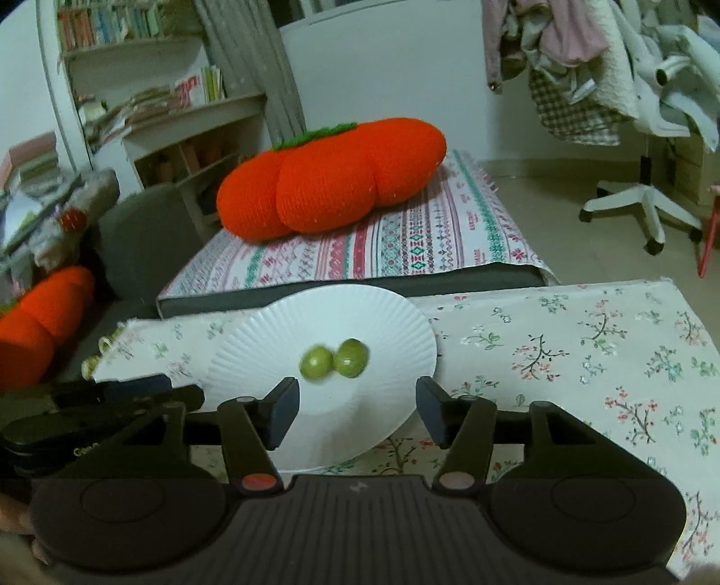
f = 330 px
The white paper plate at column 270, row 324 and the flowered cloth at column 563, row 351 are 1.0 feet apart.
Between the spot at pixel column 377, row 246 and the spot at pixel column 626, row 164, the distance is 5.9 feet.
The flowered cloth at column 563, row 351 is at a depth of 0.9 feet.
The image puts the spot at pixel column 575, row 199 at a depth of 4.0 feet.
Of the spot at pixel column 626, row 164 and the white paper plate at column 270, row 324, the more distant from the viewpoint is the spot at pixel column 626, row 164.
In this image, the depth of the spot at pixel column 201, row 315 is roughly 1.4 feet.
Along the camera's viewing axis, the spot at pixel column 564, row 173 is 4.8 feet out.
